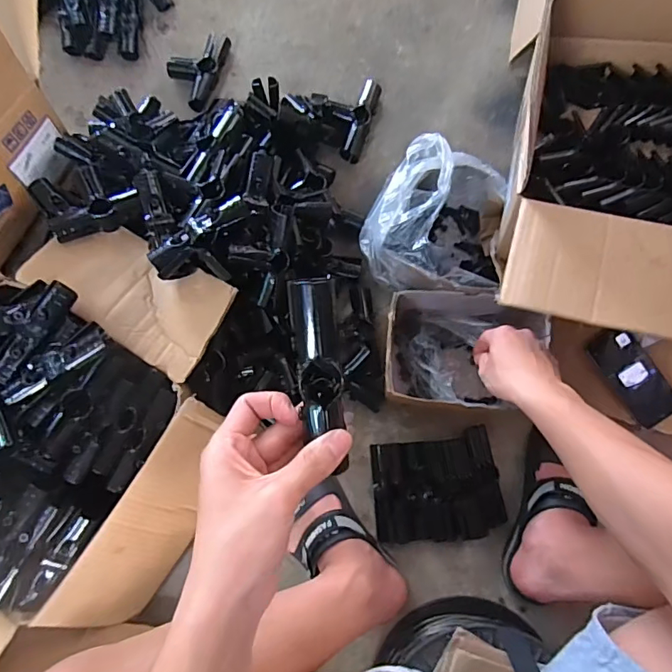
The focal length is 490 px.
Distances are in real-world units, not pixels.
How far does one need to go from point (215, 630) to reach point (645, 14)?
82.5cm

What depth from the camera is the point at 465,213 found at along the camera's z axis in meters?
0.77

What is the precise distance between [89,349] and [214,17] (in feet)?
2.22

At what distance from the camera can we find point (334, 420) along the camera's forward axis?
0.32 m

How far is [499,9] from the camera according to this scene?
2.846 feet

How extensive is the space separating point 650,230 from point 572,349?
0.742 ft

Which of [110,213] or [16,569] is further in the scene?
[110,213]

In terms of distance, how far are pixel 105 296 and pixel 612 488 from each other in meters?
0.59

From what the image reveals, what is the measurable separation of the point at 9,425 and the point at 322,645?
415 millimetres

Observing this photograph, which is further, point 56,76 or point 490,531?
point 56,76

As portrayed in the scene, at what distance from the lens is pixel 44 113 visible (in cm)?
71.6

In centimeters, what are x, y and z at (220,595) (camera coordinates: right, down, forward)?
(-6.4, 14.5, 27.3)

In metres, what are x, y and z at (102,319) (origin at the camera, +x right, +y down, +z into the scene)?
(-0.289, -0.021, 0.608)

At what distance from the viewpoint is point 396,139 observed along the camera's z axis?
2.668 ft

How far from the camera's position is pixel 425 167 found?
2.221 ft

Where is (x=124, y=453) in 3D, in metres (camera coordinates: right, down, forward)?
(-0.247, 0.137, 0.571)

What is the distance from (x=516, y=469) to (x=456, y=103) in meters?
0.60

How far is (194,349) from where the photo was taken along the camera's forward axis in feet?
2.00

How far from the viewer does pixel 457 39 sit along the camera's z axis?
0.86 m

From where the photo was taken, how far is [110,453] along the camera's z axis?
1.871 ft

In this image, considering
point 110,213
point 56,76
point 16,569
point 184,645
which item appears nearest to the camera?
point 184,645

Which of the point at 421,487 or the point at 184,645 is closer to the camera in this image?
the point at 184,645

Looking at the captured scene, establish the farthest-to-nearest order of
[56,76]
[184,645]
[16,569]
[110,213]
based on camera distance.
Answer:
[56,76], [110,213], [16,569], [184,645]
